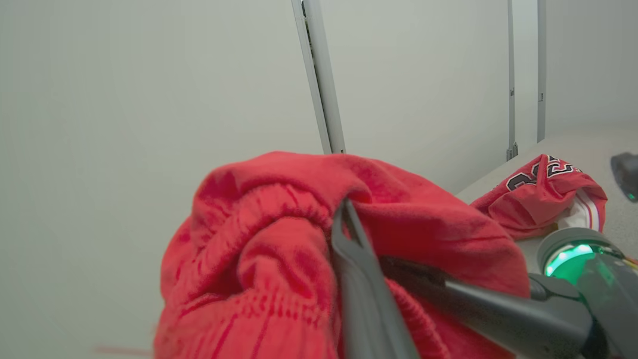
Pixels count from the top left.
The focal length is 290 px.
Looking at this photo, is the point at (24, 346) farther from the camera than the point at (546, 113)? True or false?
Answer:
False.
the camera and the point at (168, 104) less than 130 centimetres apart? True or false?
Answer:
True.
When you look at this picture and think about how far things are from the camera, which would you say is nearer, the point at (49, 266) or the jersey seen at (548, 194)?
Answer:
The jersey seen at (548, 194).
please estimate depth for the point at (144, 189)
Answer:
Roughly 56 centimetres.
